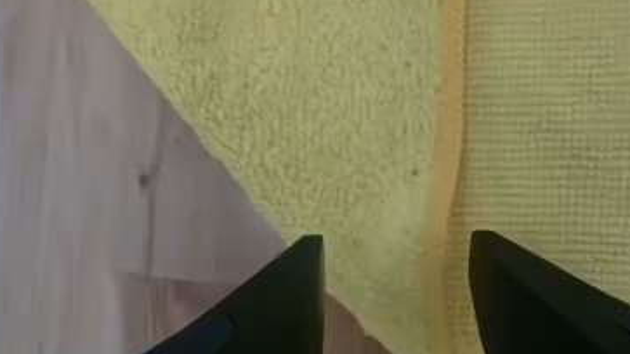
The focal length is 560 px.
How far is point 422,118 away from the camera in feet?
0.405

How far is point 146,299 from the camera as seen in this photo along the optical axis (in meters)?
0.140

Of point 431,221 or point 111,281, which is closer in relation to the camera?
point 431,221

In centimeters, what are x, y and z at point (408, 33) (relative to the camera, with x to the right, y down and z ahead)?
(2.1, -3.2, 12.5)

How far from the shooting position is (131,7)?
0.142 m

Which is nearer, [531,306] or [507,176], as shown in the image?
[531,306]

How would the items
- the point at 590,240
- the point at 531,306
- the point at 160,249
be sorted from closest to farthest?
the point at 531,306 < the point at 590,240 < the point at 160,249

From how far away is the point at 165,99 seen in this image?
0.141 m

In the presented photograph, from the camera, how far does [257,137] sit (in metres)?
0.131

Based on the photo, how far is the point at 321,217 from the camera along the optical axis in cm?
12.6

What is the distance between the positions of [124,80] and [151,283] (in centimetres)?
5.1

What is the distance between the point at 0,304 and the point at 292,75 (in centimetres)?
9.7

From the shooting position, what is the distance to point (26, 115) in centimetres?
15.1

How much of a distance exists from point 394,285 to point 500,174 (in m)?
0.033

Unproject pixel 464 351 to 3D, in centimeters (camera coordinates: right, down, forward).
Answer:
(3.2, 3.7, 11.8)

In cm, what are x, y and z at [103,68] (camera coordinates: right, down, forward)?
(-5.4, -2.8, 14.6)

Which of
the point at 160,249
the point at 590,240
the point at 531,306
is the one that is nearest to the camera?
the point at 531,306

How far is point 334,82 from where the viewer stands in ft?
0.420

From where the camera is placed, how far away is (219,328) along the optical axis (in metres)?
0.069

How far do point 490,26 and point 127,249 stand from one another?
101mm

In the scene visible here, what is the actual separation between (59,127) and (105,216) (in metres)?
0.027

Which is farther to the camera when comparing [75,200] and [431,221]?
[75,200]

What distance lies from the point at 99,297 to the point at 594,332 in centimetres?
11.7
